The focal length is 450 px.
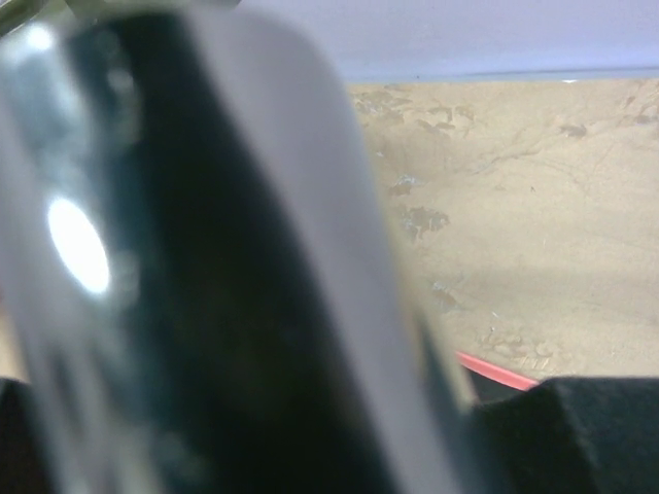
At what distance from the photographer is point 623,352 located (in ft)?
1.092

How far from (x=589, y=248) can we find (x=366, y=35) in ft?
1.104

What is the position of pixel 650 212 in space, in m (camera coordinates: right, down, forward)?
(0.261, -0.028, 0.382)

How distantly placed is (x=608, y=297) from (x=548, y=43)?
28.5 centimetres

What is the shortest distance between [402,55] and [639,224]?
312 millimetres

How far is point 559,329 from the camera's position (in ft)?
1.150

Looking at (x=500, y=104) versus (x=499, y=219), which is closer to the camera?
(x=499, y=219)

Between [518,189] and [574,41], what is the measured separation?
0.610ft

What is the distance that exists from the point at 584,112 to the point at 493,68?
0.396ft

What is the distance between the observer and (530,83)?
48.2cm

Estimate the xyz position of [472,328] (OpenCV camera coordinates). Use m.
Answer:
(0.113, 0.066, 0.366)

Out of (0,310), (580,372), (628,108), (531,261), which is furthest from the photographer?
(0,310)

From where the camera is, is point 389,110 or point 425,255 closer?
point 425,255

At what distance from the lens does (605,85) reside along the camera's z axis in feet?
1.506

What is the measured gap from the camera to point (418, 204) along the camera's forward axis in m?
0.438

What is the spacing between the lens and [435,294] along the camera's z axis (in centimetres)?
38.7

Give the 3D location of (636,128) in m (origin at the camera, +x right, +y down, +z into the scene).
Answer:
(0.279, -0.108, 0.426)

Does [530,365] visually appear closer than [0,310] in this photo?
Yes

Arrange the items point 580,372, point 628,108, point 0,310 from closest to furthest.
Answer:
point 580,372
point 628,108
point 0,310

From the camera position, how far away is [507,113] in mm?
470

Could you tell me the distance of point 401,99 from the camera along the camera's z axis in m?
0.517

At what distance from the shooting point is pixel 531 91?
1.566ft

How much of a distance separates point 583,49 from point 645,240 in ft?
0.745
